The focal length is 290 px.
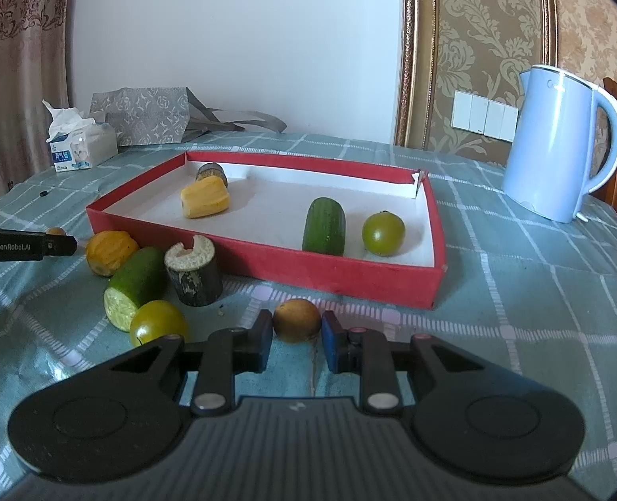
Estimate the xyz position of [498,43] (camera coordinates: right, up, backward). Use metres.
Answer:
(0.449, 0.475, -0.449)

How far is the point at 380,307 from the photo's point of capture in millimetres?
193

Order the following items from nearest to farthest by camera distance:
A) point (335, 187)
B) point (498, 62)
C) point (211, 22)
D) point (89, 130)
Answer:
point (335, 187) < point (89, 130) < point (498, 62) < point (211, 22)

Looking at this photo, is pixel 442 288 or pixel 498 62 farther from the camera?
pixel 498 62

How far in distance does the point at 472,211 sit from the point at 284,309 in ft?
0.987

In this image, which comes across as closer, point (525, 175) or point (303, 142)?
point (525, 175)

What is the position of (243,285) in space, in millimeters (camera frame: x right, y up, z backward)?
(-46, -25, -206)

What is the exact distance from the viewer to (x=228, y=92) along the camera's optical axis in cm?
75.1

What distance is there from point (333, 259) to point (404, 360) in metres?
0.096

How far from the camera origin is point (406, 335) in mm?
174

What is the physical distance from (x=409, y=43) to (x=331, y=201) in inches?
20.68

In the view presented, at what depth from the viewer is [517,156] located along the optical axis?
1.218 ft

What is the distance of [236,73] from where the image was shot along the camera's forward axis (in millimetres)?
716

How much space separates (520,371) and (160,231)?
273 millimetres

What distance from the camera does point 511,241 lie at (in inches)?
10.89

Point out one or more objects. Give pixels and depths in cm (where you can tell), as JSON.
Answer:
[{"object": "dark stub", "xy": [211, 174], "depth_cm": 29.5}, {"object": "cut stub", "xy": [194, 271], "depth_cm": 17.1}, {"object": "green tomato", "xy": [158, 323], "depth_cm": 13.7}, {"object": "yellow fruit", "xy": [109, 253], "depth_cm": 19.9}, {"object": "red tray", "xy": [345, 273], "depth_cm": 18.2}, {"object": "pale blue kettle", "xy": [559, 146]}]

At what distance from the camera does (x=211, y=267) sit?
180 mm

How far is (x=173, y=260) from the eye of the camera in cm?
17.5
